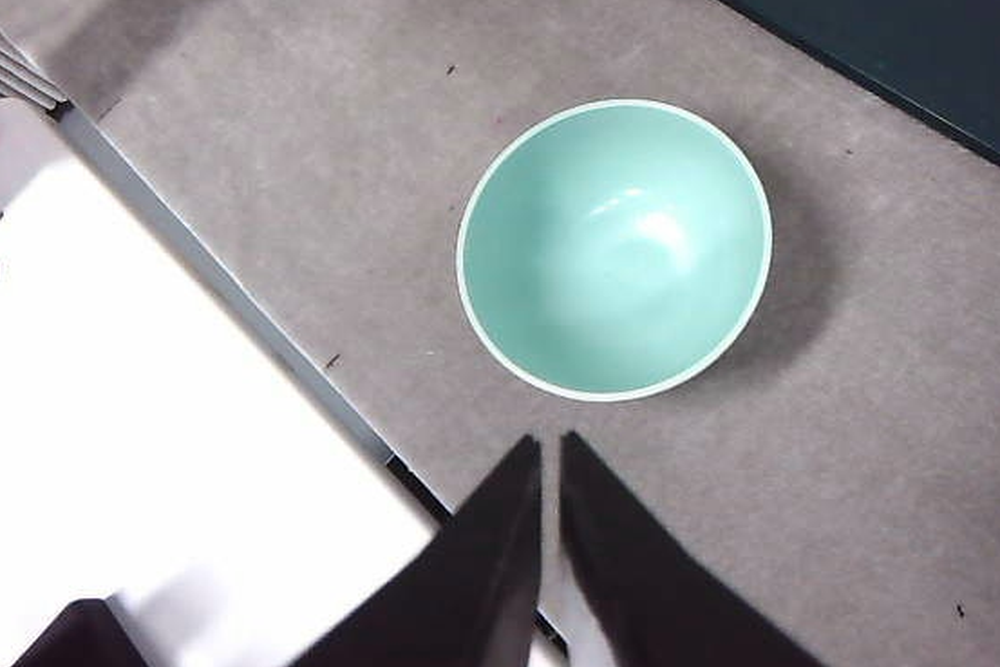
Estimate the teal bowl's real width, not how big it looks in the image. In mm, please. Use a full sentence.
The breadth of the teal bowl is about 119 mm.
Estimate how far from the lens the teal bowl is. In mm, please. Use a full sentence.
From the lens, the teal bowl is about 358 mm away.
